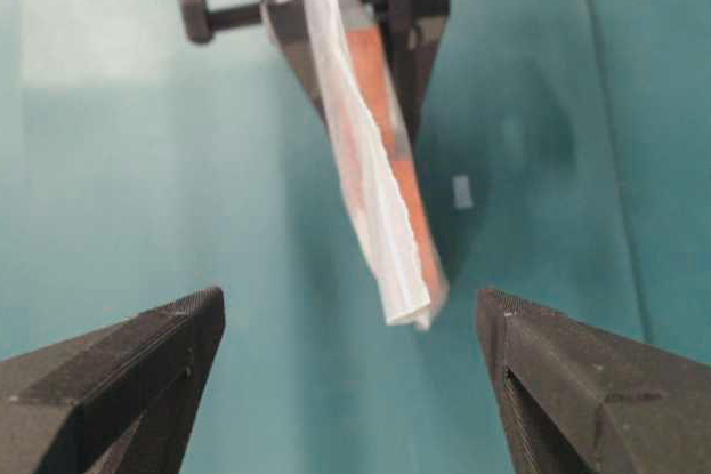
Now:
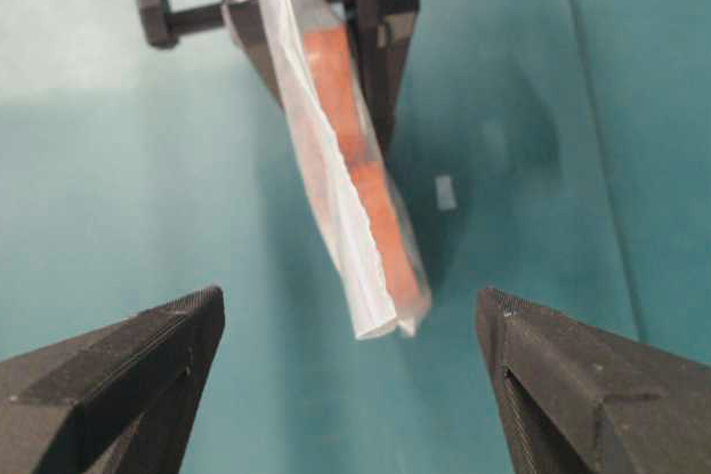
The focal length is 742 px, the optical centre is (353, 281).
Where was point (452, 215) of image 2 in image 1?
[468, 214]
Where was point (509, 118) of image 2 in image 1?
[527, 119]
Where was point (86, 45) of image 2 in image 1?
[118, 39]
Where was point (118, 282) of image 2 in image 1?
[146, 270]
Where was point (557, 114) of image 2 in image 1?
[574, 117]
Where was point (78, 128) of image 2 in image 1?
[110, 120]
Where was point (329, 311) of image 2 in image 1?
[347, 303]
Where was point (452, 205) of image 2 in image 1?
[469, 204]
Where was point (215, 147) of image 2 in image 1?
[241, 142]
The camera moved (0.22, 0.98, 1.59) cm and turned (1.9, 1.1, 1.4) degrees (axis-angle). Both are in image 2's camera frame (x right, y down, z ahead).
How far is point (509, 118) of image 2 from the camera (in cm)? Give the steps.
Same point in image 1: (527, 119)
Lens distortion: small
With the camera's turn undone = (527, 119) rotated by (-1.9, -1.1, -1.4) degrees = (507, 141)
Shift in y = 141 - 118 = 23 px
Pixels from centre = 141 - 281 = -140 px
Depth = (focal length * move down - pixels from centre * move ahead) / shift = (742 * 0.98 - (-140) * 1.59) / 23 = (727.16 - (-222.6)) / 23 = 949.76 / 23 = 41.3 cm
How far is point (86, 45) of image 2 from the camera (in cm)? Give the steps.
Same point in image 1: (118, 39)
Lens distortion: small
With the camera's turn undone = (118, 39) rotated by (-1.9, -1.1, -1.4) degrees = (99, 70)
Shift in y = 70 - 45 = 25 px
Pixels from centre = 70 - 281 = -211 px
Depth = (focal length * move down - pixels from centre * move ahead) / shift = (742 * 0.98 - (-211) * 1.59) / 25 = (727.16 - (-335.49)) / 25 = 1062.65 / 25 = 42.5 cm
